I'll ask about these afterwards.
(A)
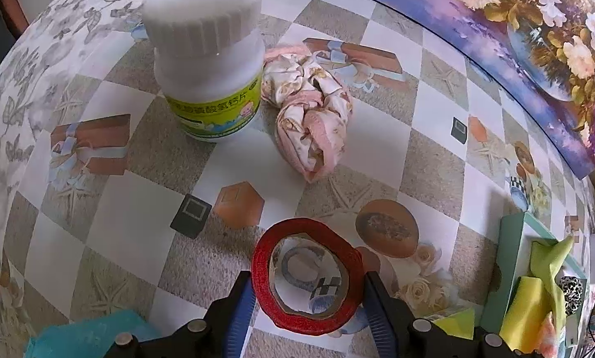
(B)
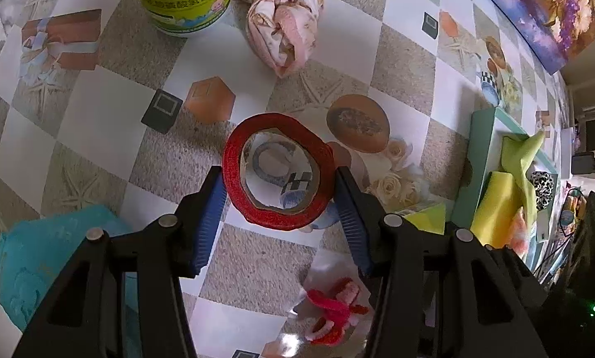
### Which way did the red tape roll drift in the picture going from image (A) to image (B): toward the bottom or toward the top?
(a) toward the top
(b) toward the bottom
a

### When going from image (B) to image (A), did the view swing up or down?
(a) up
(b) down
a

